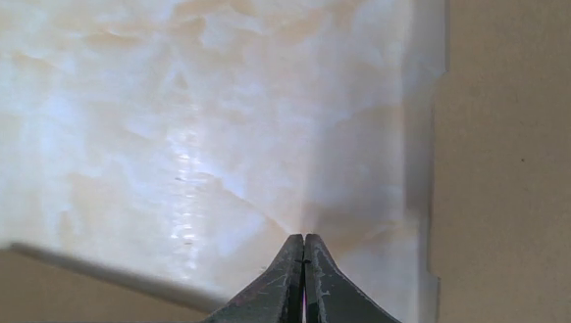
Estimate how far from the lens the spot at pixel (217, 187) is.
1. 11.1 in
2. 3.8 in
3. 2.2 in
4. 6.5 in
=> 4
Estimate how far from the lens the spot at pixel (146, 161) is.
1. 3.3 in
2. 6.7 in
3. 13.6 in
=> 2
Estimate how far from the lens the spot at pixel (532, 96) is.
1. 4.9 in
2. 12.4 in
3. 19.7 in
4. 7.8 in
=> 1
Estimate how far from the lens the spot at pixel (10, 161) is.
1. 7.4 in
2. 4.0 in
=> 1
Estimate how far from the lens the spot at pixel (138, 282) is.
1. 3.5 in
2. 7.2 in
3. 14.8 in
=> 2
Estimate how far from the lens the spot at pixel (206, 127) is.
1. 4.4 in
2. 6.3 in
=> 2
